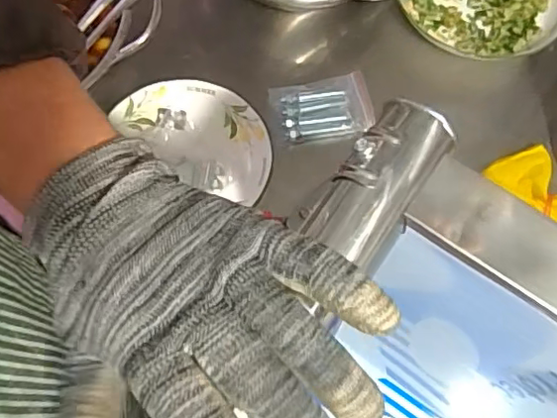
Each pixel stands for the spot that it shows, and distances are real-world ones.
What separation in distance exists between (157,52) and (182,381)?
1.858ft

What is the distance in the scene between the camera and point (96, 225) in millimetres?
236

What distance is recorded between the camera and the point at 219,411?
194 mm

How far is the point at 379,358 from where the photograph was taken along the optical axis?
0.507 m

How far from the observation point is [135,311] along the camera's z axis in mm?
211

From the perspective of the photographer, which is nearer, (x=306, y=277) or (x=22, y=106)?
(x=306, y=277)

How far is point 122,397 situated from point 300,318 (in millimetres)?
86

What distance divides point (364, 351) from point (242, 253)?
0.320 metres

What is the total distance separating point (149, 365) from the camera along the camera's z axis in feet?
0.658

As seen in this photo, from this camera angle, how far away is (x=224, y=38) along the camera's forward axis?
68.8 centimetres

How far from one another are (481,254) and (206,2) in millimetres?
575

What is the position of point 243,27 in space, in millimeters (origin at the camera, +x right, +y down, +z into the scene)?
(-44, -218, 689)

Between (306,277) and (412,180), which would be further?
(412,180)

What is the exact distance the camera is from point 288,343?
8.02 inches

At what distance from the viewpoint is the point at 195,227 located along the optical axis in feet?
0.742

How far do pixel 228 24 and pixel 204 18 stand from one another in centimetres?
3.4

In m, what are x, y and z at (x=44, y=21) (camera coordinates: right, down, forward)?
(-0.115, -0.092, 0.276)

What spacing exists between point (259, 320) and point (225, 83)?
45.8 centimetres

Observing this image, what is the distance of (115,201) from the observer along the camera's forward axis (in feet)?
0.797

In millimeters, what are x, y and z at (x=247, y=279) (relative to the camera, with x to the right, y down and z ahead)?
(-12, 25, 211)
